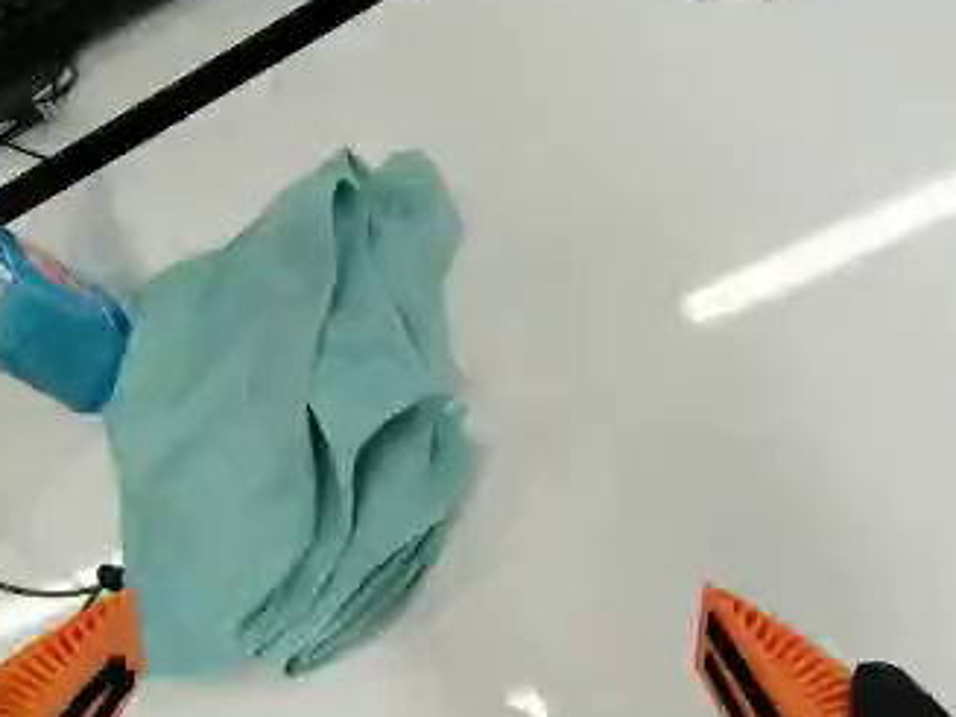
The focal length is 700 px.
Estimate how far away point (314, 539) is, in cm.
31.6
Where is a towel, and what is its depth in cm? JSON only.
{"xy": [299, 428], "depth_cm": 32.2}
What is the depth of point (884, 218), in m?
0.312
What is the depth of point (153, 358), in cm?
37.8
